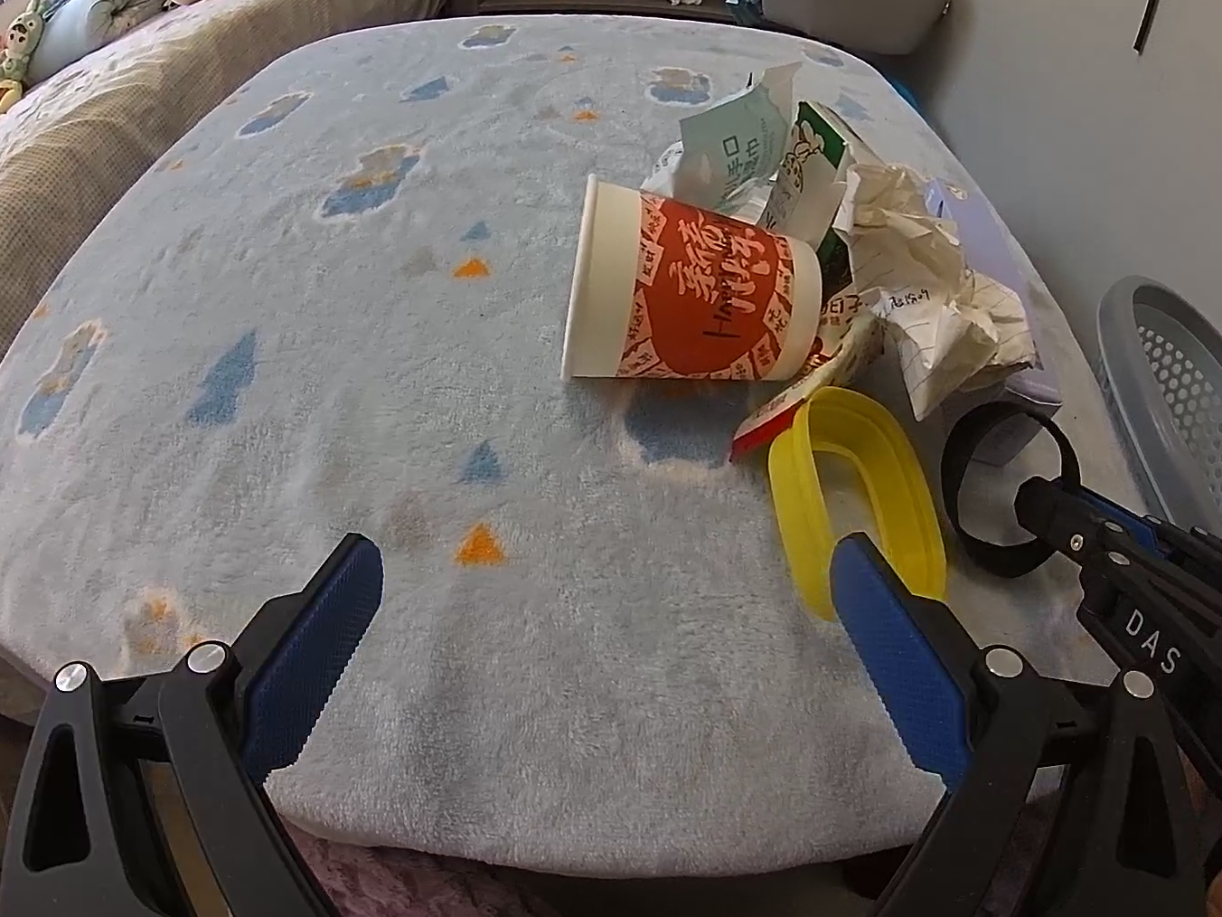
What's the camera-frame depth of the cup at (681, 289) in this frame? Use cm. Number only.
16.3
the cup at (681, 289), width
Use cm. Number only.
5.5
